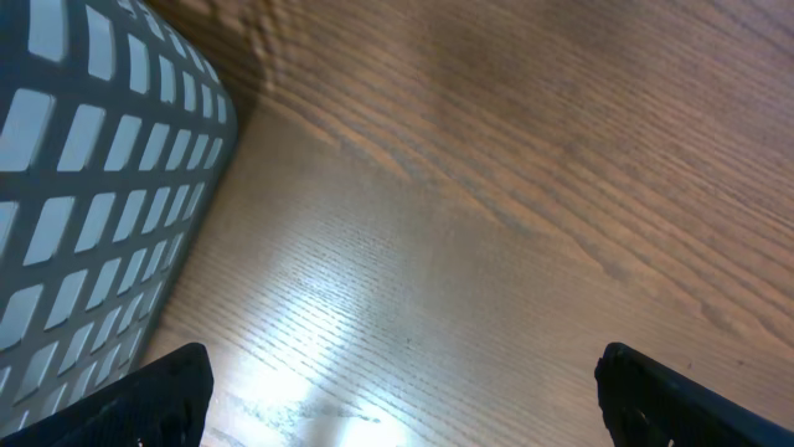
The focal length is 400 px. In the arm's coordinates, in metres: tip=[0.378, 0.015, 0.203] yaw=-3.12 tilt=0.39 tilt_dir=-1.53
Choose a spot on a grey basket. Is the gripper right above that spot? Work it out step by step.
Grey basket: at (119, 122)
Where the gripper would land: (401, 249)
Offset right in the picture ≈ -0.109 m
Offset up in the picture ≈ 0.067 m
Picture right, in the arm's axes = (cos(yaw), sin(yaw)) = (cos(-3.12), sin(-3.12)) = (-1.000, -0.022)
Picture up, in the arm's axes = (-sin(yaw), cos(yaw)) = (0.022, -1.000)
Move = offset right * picture right + offset up * picture up = -0.109 * (-1.000, -0.022) + 0.067 * (0.022, -1.000) = (0.110, -0.065) m
Target = tip + move = (0.378, 0.015) + (0.110, -0.065) = (0.488, -0.050) m
Distance to move = sqrt(0.110^2 + (-0.065)^2) = 0.128 m
Lined up (within 0.02 m)? 0.128 >= 0.02, so no
